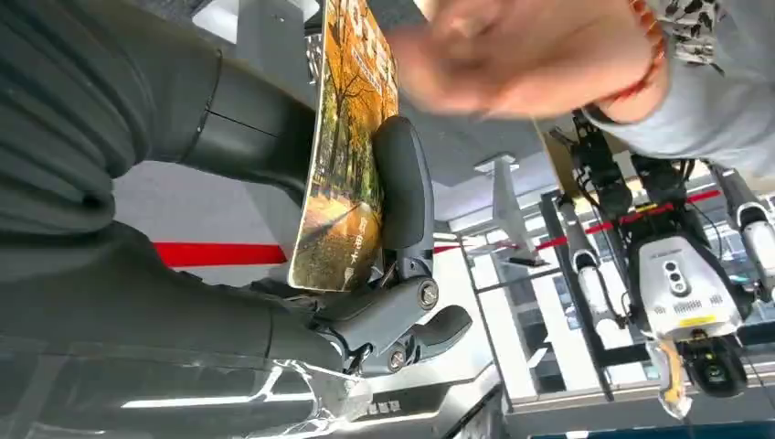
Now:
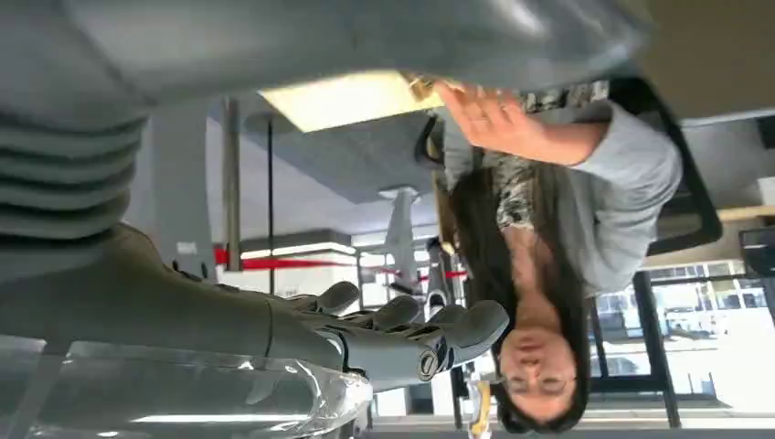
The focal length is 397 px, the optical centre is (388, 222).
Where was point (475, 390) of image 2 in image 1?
[658, 351]
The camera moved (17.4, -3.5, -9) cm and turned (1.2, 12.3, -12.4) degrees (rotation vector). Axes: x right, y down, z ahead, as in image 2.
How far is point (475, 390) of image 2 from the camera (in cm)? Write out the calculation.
In image 1: (658, 351)
Lens distortion: small
With the camera's turn undone = (658, 351) rotated by (-1.2, -12.3, 12.4) degrees = (520, 388)
Parallax in x = 520 - 475 = 45 px
Pixels from centre = 520 - 388 = 132 px
Depth = (focal length * move right - pixels from centre * move ahead) / parallax = (397 * 17.4 - 132 * (-9)) / 45 = (6907.8 - (-1188)) / 45 = 8095.8 / 45 = 179.9 cm
